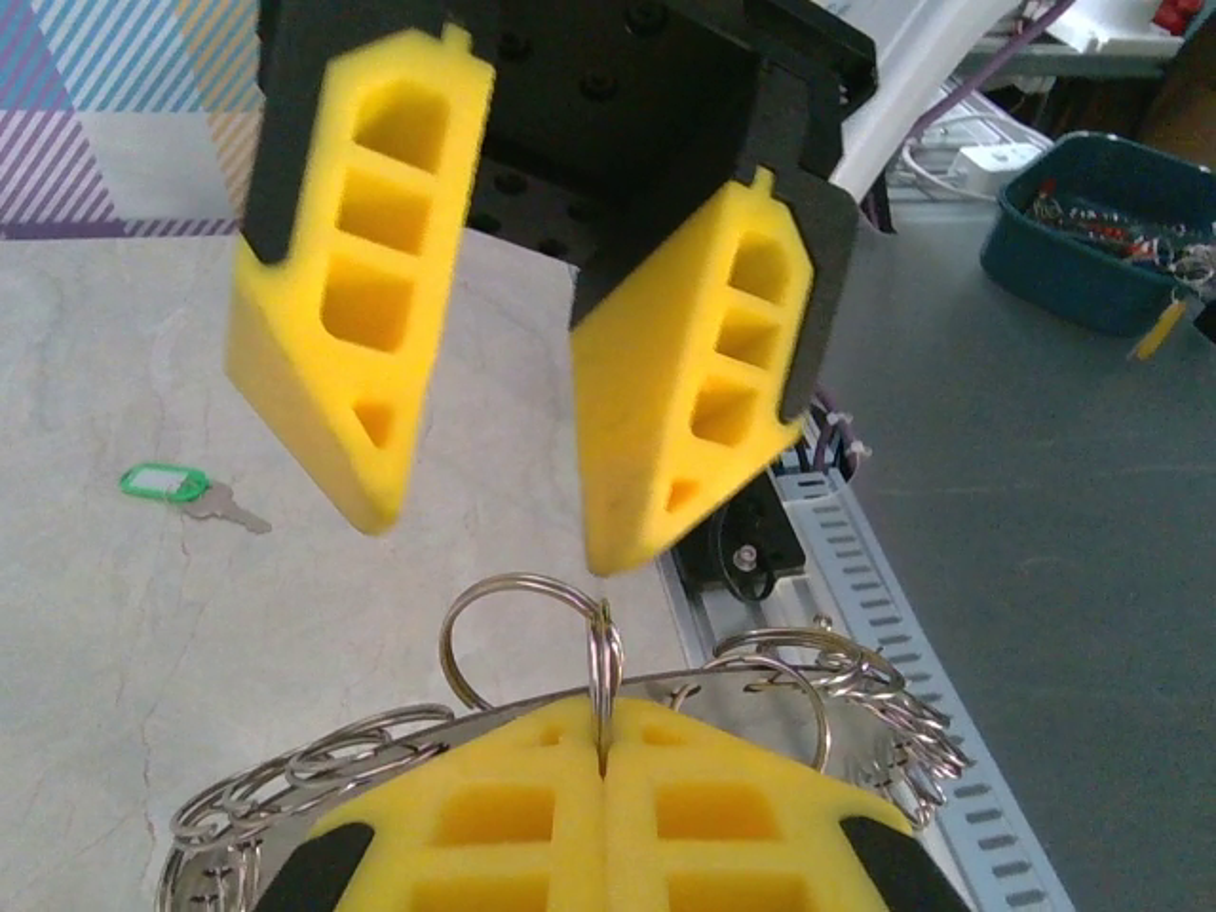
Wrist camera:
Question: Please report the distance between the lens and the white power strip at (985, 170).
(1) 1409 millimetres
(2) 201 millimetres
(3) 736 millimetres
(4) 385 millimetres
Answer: 3

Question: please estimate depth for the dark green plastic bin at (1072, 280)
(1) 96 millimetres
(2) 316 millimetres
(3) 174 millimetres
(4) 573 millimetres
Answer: 4

